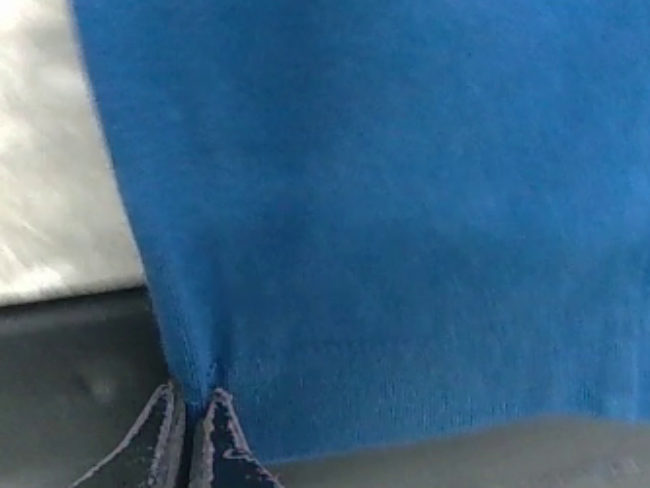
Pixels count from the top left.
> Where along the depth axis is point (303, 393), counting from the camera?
14.6cm
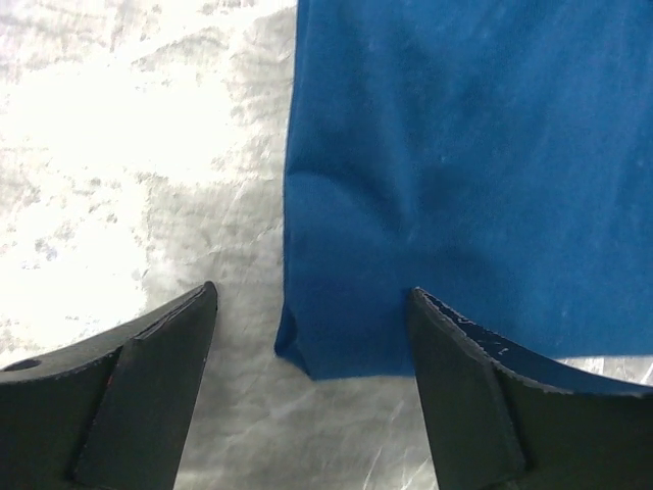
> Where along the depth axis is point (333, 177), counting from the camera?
15.2cm
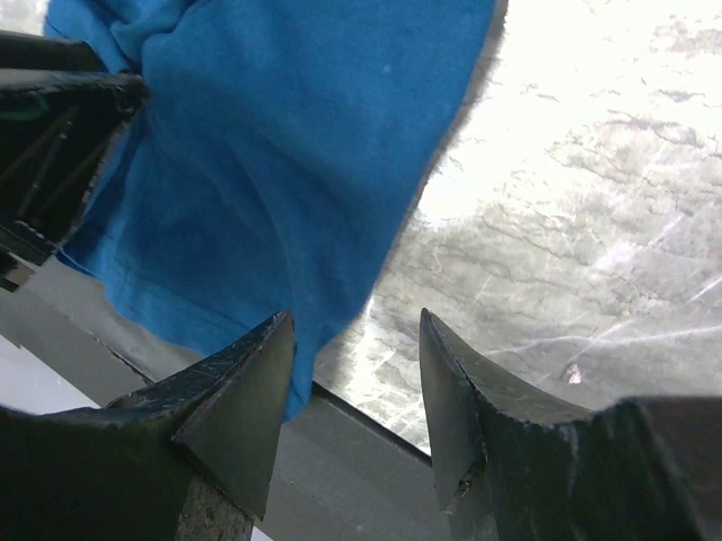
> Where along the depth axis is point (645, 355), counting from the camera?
15.7cm
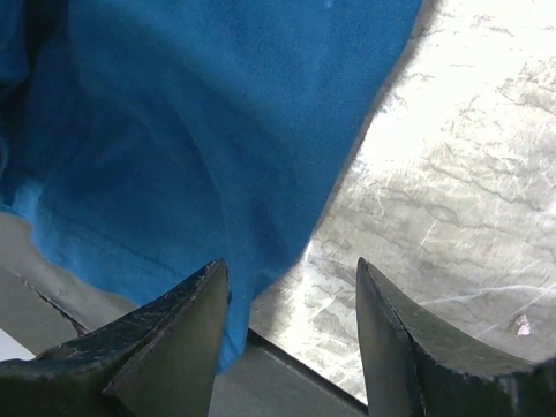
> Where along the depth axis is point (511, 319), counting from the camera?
16.0cm
